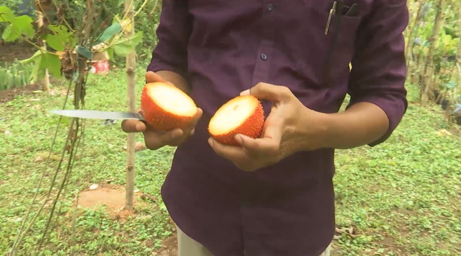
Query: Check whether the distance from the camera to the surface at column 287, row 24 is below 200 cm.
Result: yes
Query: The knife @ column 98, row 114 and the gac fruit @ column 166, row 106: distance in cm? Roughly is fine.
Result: 12 cm
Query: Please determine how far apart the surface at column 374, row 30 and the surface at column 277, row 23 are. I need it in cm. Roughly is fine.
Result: 16 cm
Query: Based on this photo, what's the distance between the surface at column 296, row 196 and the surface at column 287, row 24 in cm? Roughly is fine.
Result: 30 cm
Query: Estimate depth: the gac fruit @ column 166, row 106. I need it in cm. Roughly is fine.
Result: 105 cm
